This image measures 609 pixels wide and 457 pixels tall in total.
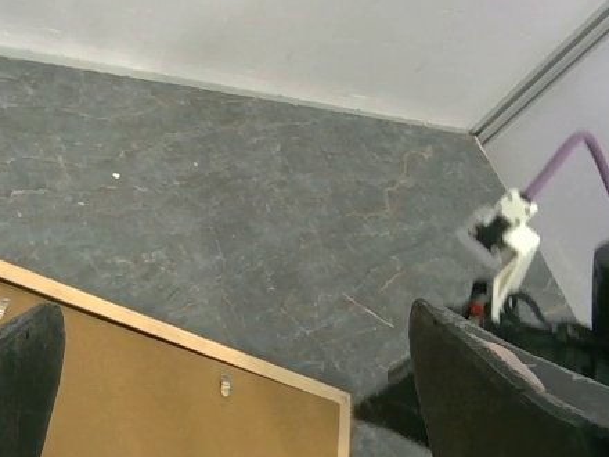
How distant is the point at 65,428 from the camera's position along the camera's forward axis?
0.417m

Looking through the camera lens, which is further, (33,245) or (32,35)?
(32,35)

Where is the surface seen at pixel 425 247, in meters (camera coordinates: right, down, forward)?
(0.153, 0.024, 0.790)

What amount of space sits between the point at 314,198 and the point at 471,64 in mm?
357

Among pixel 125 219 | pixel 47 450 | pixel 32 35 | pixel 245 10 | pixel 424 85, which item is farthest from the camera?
pixel 424 85

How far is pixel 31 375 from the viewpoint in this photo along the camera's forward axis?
0.390 feet

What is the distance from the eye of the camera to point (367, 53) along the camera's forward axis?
82.3cm

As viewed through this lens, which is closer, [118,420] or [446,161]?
[118,420]

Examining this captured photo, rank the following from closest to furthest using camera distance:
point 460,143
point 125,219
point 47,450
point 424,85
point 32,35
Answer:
point 47,450
point 125,219
point 32,35
point 424,85
point 460,143

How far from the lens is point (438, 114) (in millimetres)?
982

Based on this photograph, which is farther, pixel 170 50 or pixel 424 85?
pixel 424 85

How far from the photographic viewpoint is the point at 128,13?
0.649 metres

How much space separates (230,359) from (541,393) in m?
0.451

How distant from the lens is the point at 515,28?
0.877 meters

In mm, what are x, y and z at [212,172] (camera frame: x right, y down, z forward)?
(-105, -63, 668)

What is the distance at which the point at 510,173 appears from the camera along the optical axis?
1.007m

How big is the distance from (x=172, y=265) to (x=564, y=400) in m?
0.508

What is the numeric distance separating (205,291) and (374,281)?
22.0 cm

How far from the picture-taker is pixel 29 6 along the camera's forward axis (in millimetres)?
602

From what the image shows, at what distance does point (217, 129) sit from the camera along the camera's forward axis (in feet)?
2.338

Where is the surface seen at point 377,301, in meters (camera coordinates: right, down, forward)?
(0.080, 0.083, 0.688)

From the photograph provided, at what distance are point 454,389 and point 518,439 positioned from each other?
26 mm

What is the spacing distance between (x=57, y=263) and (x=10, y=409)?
1.410 ft
